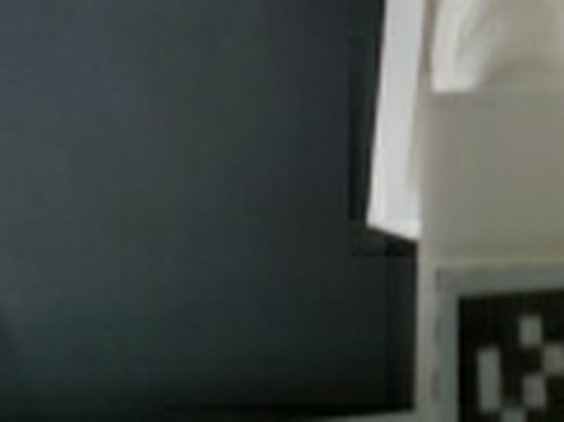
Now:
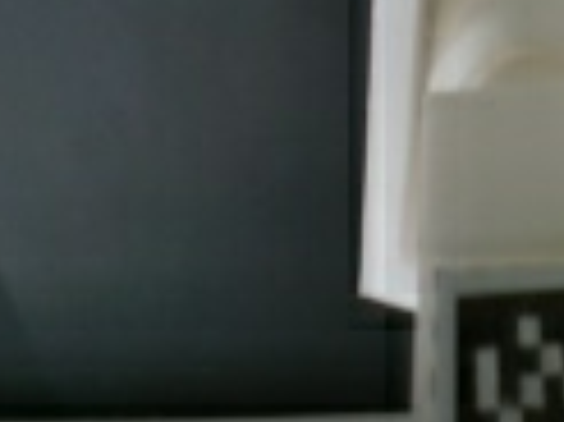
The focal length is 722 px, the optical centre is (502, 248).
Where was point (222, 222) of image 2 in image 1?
[223, 219]
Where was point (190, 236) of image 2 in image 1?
[191, 236]
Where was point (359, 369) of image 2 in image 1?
[354, 365]
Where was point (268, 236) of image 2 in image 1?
[267, 231]
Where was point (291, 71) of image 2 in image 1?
[292, 60]
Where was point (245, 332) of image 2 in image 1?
[242, 334]
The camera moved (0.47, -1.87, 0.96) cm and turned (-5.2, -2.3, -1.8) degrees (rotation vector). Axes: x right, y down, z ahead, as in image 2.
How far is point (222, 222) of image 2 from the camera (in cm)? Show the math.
Match in image 1: (223, 219)
Lens distortion: small, but non-square pixels can throw off triangulation
Depth by eye ≈ 16.9 cm
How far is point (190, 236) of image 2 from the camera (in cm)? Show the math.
Match in image 1: (191, 236)
Lens distortion: small
Corrected for the turn = (191, 236) rotated by (5.2, 2.3, 1.8) degrees = (225, 162)
Shift in y = 162 − 236 = -74 px
Pixels from centre = 162 − 248 = -86 px
Depth = (focal length × move down − pixels from centre × move ahead) ÷ shift = (722 × (-1.87) − (-86) × 0.96) ÷ (-74) = (-1350.14 − (-82.56)) ÷ (-74) = -1267.58 ÷ (-74) = 17.1 cm
